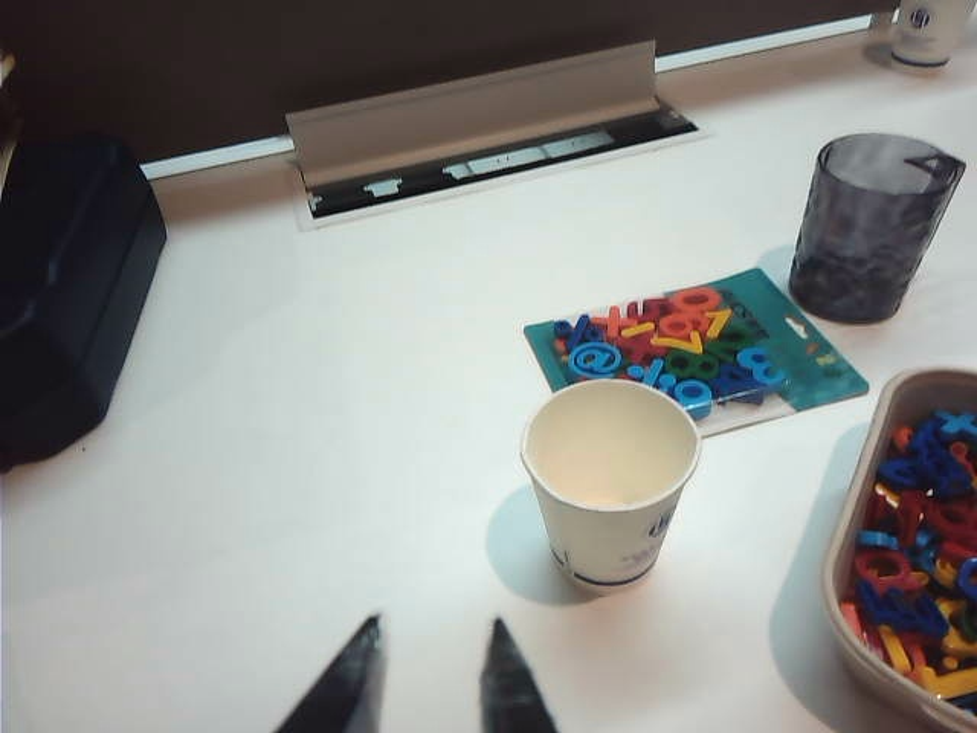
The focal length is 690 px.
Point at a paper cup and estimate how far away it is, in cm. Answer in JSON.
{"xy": [608, 446], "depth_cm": 34.1}
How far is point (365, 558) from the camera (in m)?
0.360
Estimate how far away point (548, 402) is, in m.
0.313
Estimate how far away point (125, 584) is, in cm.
36.0
